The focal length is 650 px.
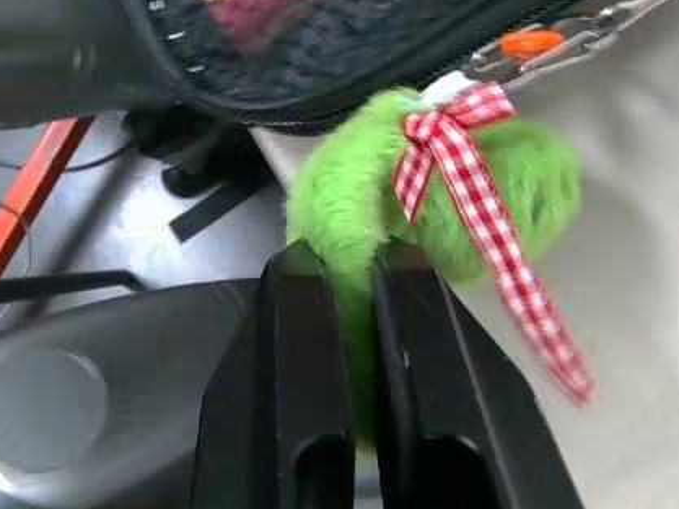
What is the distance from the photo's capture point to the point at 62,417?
0.933 ft

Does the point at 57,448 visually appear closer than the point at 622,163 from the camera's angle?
No

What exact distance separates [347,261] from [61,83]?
42.1cm

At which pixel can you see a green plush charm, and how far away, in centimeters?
(468, 178), 9.6 centimeters

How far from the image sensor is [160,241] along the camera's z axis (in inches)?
36.53

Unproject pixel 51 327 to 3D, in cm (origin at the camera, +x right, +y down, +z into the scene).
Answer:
(-13.9, 3.6, 30.3)

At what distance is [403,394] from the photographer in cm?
6.9

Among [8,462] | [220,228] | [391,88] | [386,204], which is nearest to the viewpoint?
[386,204]

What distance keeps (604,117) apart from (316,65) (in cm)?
7.7

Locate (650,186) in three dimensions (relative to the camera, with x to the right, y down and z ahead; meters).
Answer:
(0.077, -0.017, 0.166)

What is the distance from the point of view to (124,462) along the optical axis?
11.93 inches

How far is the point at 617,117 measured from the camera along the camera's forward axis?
0.17m

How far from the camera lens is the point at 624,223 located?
168mm

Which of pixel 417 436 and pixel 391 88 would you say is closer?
pixel 417 436

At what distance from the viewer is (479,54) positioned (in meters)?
0.13

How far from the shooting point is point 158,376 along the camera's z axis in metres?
0.32

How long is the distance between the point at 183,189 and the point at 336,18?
2.628ft
